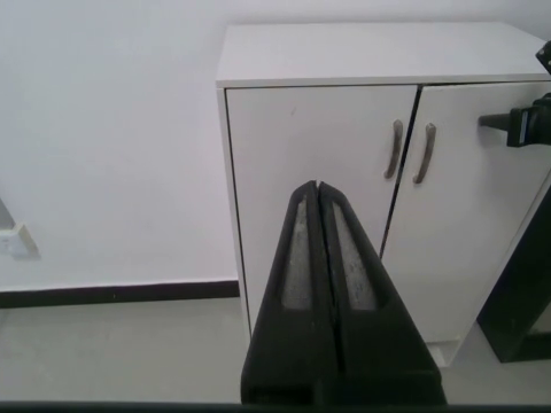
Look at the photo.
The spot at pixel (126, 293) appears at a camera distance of 0.989 metres.
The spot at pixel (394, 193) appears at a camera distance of 0.536 metres.
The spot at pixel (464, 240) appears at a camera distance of 0.602 metres.
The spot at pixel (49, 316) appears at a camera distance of 0.995 metres.
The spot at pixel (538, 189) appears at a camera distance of 0.544 metres.
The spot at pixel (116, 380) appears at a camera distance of 0.877 metres.
